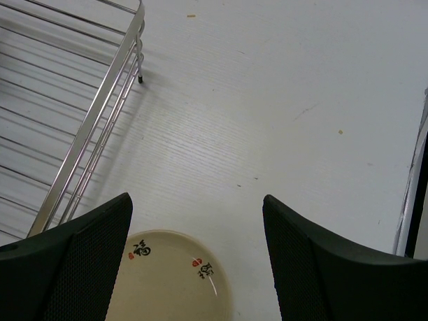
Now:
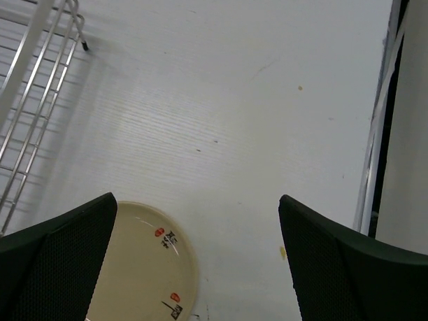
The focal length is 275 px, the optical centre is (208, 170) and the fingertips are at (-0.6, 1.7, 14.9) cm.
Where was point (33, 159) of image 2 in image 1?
[87, 183]
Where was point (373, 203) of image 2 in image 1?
[406, 248]
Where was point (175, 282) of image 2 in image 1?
[209, 313]
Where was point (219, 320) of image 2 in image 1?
out of view
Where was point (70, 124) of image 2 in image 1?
[120, 151]
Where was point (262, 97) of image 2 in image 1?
[303, 138]
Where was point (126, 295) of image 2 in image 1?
out of view
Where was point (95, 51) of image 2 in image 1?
[148, 84]
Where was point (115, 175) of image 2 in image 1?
[158, 203]
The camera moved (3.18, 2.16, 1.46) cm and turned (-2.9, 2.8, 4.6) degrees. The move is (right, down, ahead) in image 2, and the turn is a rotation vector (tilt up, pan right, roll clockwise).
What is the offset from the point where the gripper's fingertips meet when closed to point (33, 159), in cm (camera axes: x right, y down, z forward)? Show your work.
Same point in image 1: (87, 183)
Lens distortion: small
Corrected for the turn = (87, 183) rotated by (2.9, -2.8, -4.6) degrees = (72, 180)
Disparity in x = 72 - 33 = 39 px
Pixels from centre = 72 - 208 = -136 px
Depth = (focal length * move right - pixels from centre * move ahead) / disparity = (275 * 3.18 - (-136) * 1.46) / 39 = (874.5 - (-198.56)) / 39 = 1073.06 / 39 = 27.5 cm
Right of the camera ~ -17.7 cm
Down from the camera ~ -1.1 cm
Offset = (right, down, depth) - fingertips = (-17.7, -1.1, 27.5) - (-0.6, 1.7, 14.9) = (-17.1, -2.8, 12.6) cm
Between the fingers? no
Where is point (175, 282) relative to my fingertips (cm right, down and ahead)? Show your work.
Same point in image 1: (209, 313)
Lens distortion: small
Corrected for the turn = (209, 313) rotated by (2.9, -2.8, -4.6) degrees = (206, 296)
Disparity in x = 206 - 175 = 31 px
Pixels from centre = 206 - 208 = -2 px
Depth = (focal length * move right - pixels from centre * move ahead) / disparity = (275 * 3.18 - (-2) * 1.46) / 31 = (874.5 - (-2.92)) / 31 = 877.42 / 31 = 28.3 cm
Right of the camera = (x - centre x) * depth / focal length = (175 - 208) * 28.3 / 275 = -3.4 cm
Down from the camera = (y - centre y) * depth / focal length = (282 - 170) * 28.3 / 275 = 11.5 cm
Offset = (right, down, depth) - fingertips = (-3.4, 11.5, 28.3) - (-0.6, 1.7, 14.9) = (-2.8, 9.8, 13.4) cm
Between the fingers? no
